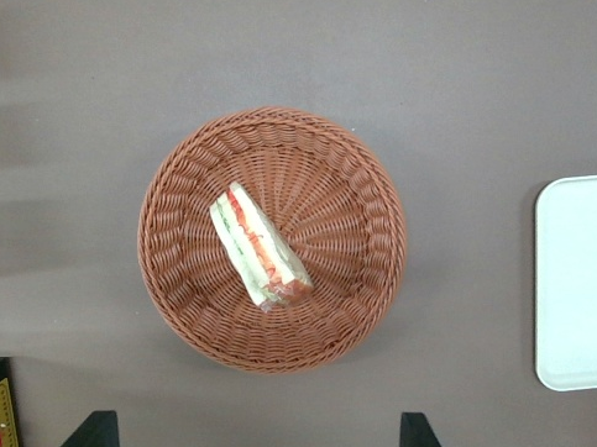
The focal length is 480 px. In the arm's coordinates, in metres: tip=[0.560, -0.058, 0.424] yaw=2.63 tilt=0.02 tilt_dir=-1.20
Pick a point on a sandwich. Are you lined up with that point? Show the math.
Sandwich: at (260, 251)
Going straight down, the gripper lands at: (290, 273)
Offset right in the picture ≈ -0.030 m
Offset up in the picture ≈ 0.019 m
Picture right, in the arm's axes = (cos(yaw), sin(yaw)) = (cos(2.63), sin(2.63)) = (-0.872, 0.490)
Picture up, in the arm's axes = (-sin(yaw), cos(yaw)) = (-0.490, -0.872)
Move = offset right × picture right + offset up × picture up = -0.030 × (-0.872, 0.490) + 0.019 × (-0.490, -0.872) = (0.017, -0.031) m
Target = tip + move = (0.560, -0.058) + (0.017, -0.031) = (0.577, -0.089) m
Distance to move = √(0.017² + (-0.031)²) = 0.035 m
Lined up (within 0.02 m)? 0.035 ≥ 0.02, so no
